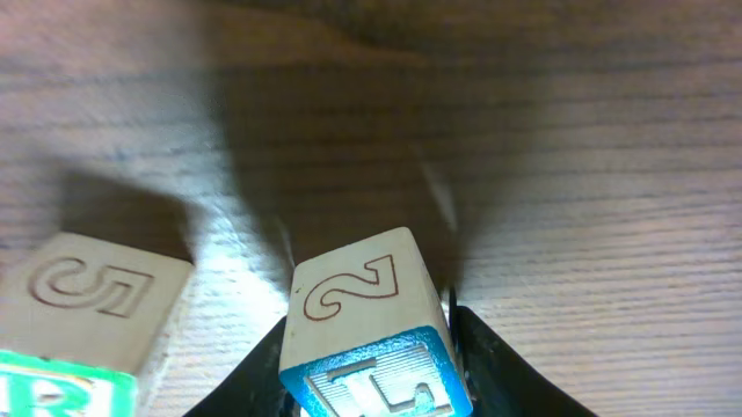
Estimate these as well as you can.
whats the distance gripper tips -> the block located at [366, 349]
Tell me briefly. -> Measured from the fingertips, the block located at [366, 349] is 2.8 cm away.
